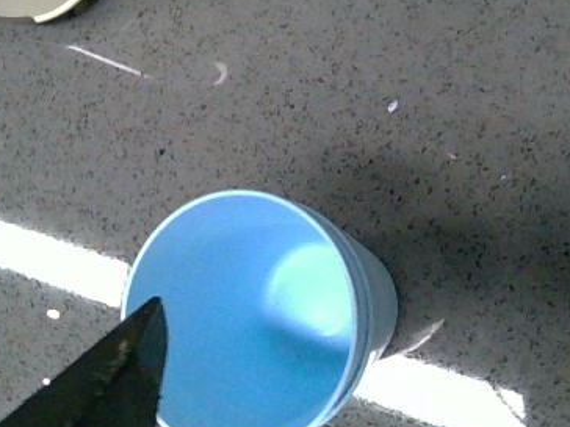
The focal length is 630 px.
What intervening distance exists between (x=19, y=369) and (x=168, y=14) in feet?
0.642

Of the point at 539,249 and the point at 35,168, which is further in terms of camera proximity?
the point at 35,168

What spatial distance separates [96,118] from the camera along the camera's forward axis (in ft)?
1.074

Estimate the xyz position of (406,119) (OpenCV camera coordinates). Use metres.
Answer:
(0.053, -0.041, 0.267)

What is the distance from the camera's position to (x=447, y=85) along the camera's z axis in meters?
0.262

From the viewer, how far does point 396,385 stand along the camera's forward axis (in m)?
0.260

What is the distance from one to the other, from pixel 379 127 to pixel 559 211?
0.083 m

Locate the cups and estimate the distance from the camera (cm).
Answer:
(246, 326), 25.2 cm

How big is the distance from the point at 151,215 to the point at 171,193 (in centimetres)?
1.5

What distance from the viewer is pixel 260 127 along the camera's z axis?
29.4cm

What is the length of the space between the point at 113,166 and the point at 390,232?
146 millimetres

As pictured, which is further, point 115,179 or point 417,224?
point 115,179

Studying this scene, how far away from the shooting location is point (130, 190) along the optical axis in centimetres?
31.6

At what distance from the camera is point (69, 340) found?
320mm

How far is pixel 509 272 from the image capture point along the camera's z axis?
0.246 meters

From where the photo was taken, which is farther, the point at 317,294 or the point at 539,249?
the point at 317,294

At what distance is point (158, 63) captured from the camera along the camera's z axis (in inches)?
12.49

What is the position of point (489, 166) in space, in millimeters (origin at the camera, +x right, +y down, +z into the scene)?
(85, -19, 252)
